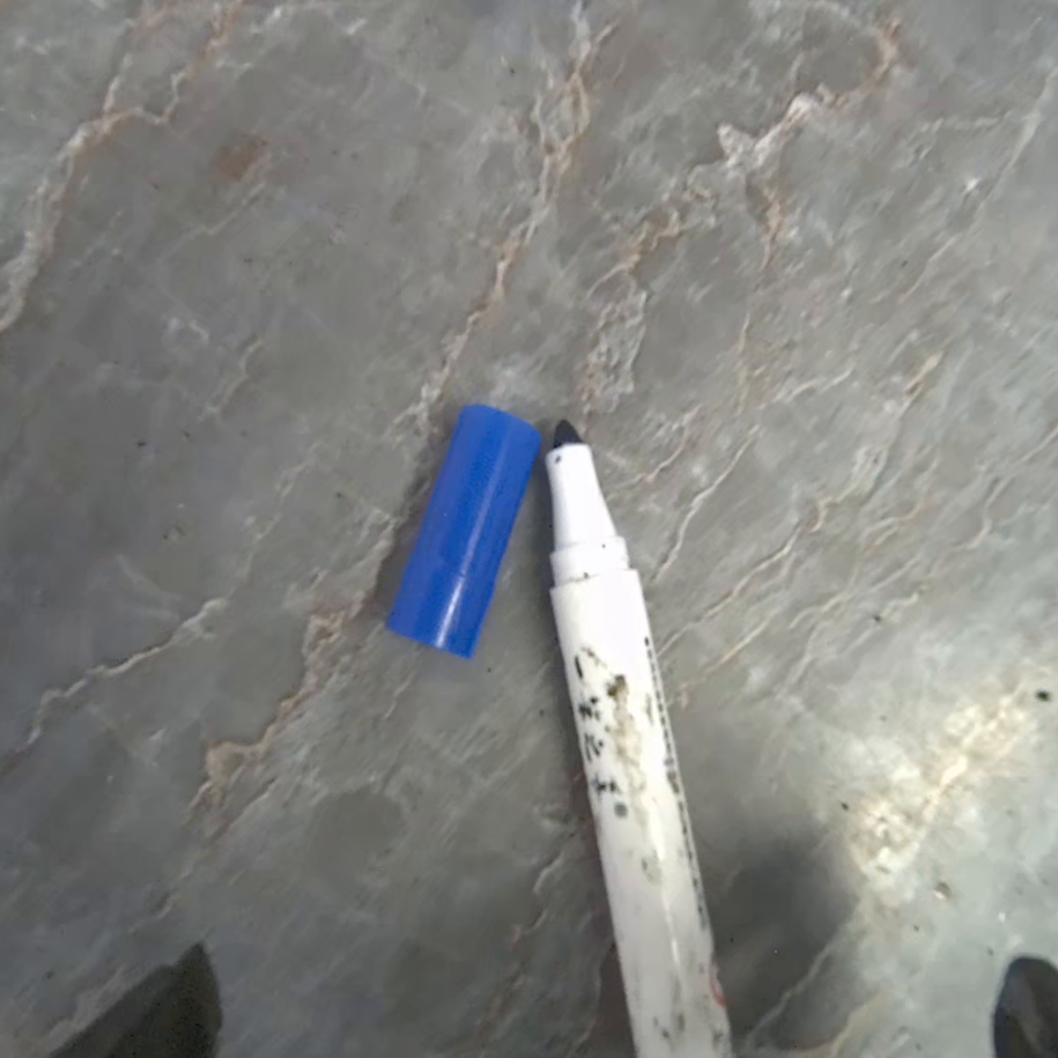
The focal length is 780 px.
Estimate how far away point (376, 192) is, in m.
0.128
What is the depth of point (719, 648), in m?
0.125
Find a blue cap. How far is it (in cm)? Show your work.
Position in the image: (448, 584)
Edge pixels: (427, 644), (506, 413)
Apparent size = √((506 − 427)² + (644 − 413)²) = 244 px
Real size ≈ 3.3 cm
Depth = focal length × real size / apparent size = 780 × 3.3 / 244 = 10.5 cm
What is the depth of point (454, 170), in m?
0.129
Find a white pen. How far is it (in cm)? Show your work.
Position in the image: (664, 940)
Edge pixels: (602, 860), (691, 843)
Apparent size = √((691 − 602)² + (860 − 843)²) = 91 px
Real size ≈ 1.3 cm
Depth = focal length × real size / apparent size = 780 × 1.3 / 91 = 11.1 cm
